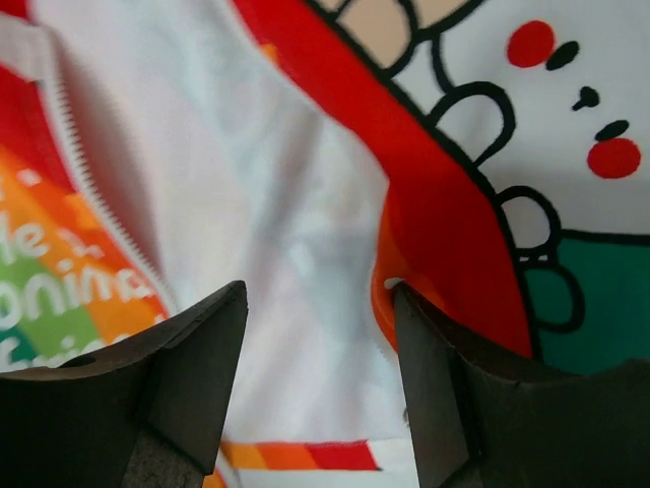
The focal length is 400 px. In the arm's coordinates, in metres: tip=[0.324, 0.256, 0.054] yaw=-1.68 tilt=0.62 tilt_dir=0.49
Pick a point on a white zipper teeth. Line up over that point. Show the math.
White zipper teeth: at (57, 104)
Spot straight below the gripper: (350, 258)
Gap right in the picture ≈ -0.136 m
Gap up in the picture ≈ 0.064 m
Picture right, in the arm's axes = (cos(yaw), sin(yaw)) = (cos(-1.68), sin(-1.68)) = (-0.109, -0.994)
Picture up, in the arm's axes = (-sin(yaw), cos(yaw)) = (0.994, -0.109)
Move = gap right × picture right + gap up × picture up = -0.136 × (-0.109, -0.994) + 0.064 × (0.994, -0.109) = (0.078, 0.128) m
New position = tip + move = (0.324, 0.256) + (0.078, 0.128) = (0.402, 0.384) m
Distance to move = √(0.078² + 0.128²) = 0.150 m
Lined up to begin with (within 0.02 m)? 0.150 ≥ 0.02, so no
